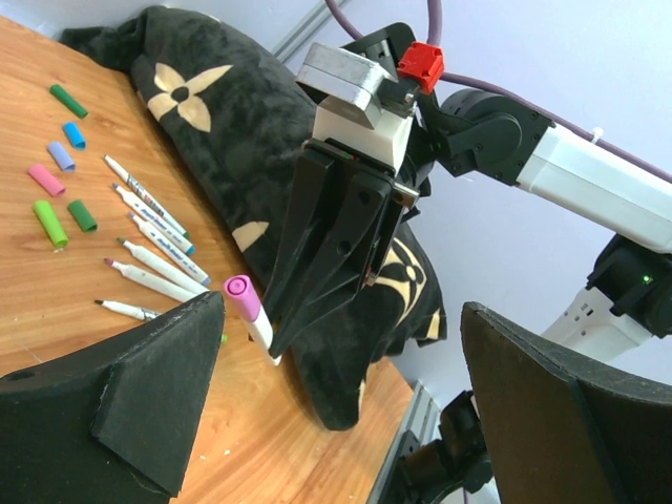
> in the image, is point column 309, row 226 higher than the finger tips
Yes.
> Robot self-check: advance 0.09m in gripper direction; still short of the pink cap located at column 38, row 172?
Yes
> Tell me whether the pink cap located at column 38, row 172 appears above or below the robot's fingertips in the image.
The pink cap located at column 38, row 172 appears above the robot's fingertips in the image.
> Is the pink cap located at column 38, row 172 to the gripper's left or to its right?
Left for the pink cap located at column 38, row 172.
